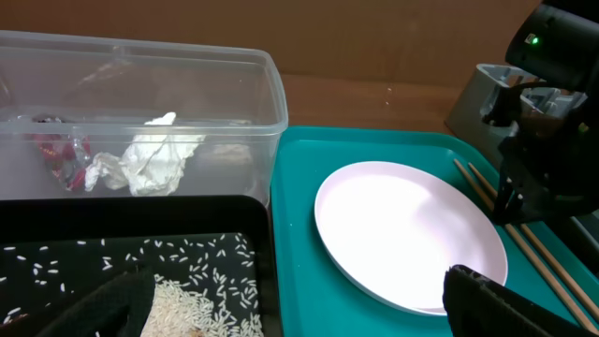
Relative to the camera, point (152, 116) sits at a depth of 406mm.
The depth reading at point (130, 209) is 251mm.
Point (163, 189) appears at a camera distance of 271mm.
